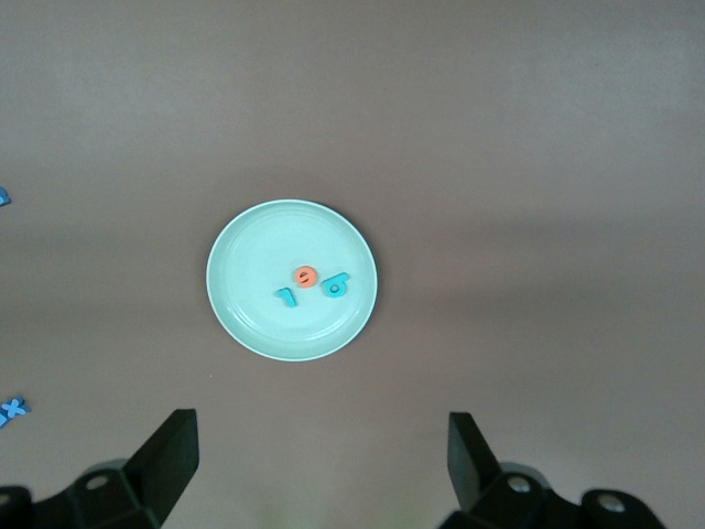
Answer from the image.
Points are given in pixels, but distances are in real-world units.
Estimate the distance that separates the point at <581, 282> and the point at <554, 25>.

29.7 centimetres

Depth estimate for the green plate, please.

50.3 centimetres

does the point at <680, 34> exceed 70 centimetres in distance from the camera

nope

